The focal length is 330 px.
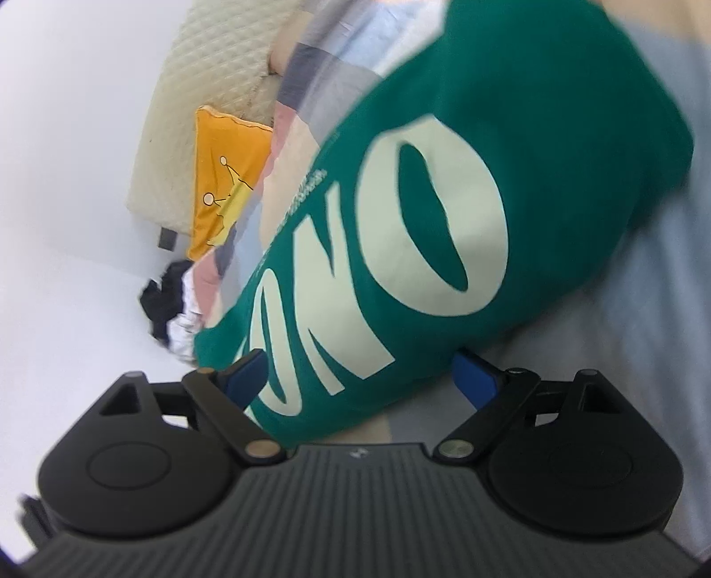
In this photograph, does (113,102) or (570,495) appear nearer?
(570,495)

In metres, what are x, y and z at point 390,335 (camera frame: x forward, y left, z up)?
(0.150, -0.013, -0.028)

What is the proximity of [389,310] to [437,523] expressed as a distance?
0.11m

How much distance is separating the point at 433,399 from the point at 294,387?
90mm

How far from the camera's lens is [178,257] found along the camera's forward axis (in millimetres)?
1533

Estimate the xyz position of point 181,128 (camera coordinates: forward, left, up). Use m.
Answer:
(1.004, 0.664, 0.539)

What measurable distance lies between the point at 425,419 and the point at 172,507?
18.1 centimetres

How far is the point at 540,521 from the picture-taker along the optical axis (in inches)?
1.35

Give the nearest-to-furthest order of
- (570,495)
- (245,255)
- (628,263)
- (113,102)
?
(570,495), (628,263), (245,255), (113,102)

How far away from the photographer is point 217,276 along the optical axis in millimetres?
1012

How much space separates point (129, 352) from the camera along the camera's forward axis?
125.5 centimetres

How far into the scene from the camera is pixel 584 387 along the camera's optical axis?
73 mm

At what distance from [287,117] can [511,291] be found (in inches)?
30.65

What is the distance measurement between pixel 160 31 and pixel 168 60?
139mm

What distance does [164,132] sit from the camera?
1.00 m

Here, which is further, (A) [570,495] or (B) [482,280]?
(B) [482,280]

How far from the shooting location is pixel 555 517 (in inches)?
1.34

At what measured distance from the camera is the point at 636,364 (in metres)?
0.10

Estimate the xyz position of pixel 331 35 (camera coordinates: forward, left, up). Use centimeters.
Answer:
(61.7, 7.0, 55.1)

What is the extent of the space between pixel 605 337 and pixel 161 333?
63.14 inches

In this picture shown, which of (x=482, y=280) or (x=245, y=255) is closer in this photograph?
(x=482, y=280)

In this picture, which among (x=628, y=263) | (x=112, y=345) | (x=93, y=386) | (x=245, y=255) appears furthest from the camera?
(x=112, y=345)

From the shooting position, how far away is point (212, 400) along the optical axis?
0.247 feet
